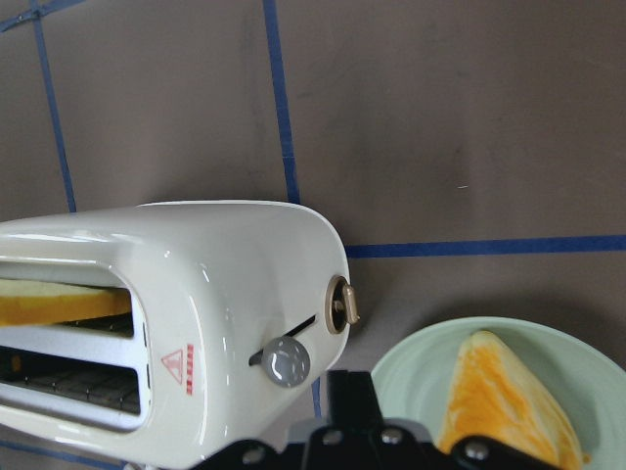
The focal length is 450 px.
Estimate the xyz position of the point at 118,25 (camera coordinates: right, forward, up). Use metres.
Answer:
(-0.169, 0.390, 0.180)

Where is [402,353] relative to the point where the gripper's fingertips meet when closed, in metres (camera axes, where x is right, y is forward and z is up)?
(0.052, 0.169, -0.028)

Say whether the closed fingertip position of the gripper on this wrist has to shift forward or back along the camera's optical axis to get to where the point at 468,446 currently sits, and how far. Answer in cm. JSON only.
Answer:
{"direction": "back", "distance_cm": 5.4}

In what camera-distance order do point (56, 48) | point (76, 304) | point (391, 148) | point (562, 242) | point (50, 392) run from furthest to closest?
point (56, 48)
point (391, 148)
point (562, 242)
point (50, 392)
point (76, 304)

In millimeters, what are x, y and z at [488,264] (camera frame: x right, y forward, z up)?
(119, 311, -20)

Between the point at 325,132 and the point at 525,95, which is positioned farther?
the point at 325,132

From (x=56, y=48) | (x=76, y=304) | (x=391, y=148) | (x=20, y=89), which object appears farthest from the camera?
(x=20, y=89)

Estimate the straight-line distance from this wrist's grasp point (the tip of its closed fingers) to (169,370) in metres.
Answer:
0.098

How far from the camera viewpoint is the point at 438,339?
0.322m

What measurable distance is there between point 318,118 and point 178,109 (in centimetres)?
12.8

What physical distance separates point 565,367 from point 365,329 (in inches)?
5.47

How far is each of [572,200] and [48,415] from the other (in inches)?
13.43

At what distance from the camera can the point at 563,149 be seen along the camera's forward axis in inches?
11.02

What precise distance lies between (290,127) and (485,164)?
144 millimetres

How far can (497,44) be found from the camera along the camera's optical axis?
0.282 meters

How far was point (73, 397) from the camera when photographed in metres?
0.261

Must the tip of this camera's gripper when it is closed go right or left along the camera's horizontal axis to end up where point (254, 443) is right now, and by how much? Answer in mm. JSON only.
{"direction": "left", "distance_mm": 26}

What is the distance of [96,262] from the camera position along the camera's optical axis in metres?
0.226

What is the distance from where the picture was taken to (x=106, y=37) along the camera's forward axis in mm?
397

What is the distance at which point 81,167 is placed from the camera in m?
0.440

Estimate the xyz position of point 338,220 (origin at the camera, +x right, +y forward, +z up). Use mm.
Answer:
(18, 347, 11)

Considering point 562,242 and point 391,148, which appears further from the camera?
point 391,148

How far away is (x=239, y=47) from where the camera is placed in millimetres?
350

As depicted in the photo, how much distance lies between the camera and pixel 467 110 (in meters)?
0.297

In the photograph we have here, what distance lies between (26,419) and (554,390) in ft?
1.090

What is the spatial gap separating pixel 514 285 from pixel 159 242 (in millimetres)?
229

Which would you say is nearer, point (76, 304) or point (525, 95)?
point (76, 304)
